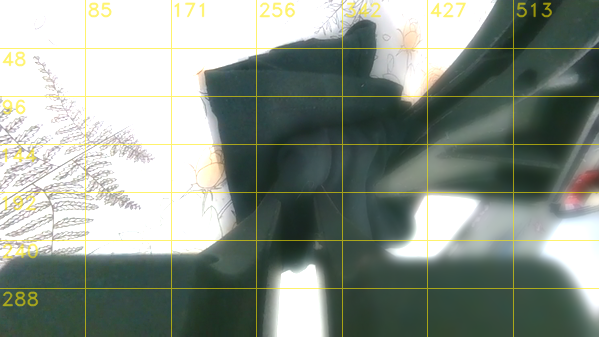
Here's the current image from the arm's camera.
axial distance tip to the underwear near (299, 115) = 22 mm.
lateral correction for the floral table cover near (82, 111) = Left: 74 mm.
